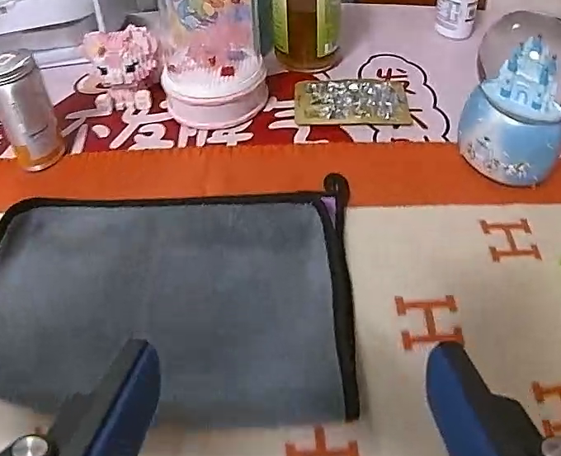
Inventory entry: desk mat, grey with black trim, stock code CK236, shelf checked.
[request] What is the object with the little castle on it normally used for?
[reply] It is normally used as a decoration.
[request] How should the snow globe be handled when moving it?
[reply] Hold it firmly by its base and set it down gently, since the globe may break.
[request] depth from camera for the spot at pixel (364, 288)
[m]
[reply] around 0.369 meters
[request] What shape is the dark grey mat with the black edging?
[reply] It is roughly rectangular.
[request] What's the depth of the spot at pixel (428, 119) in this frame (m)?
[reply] around 0.489 meters
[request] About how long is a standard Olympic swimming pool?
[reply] 50 metres
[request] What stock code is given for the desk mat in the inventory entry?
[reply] The stock code for the desk mat is CK236.
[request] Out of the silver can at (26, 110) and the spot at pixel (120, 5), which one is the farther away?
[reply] the spot at pixel (120, 5)
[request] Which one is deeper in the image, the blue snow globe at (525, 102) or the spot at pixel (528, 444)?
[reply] the blue snow globe at (525, 102)
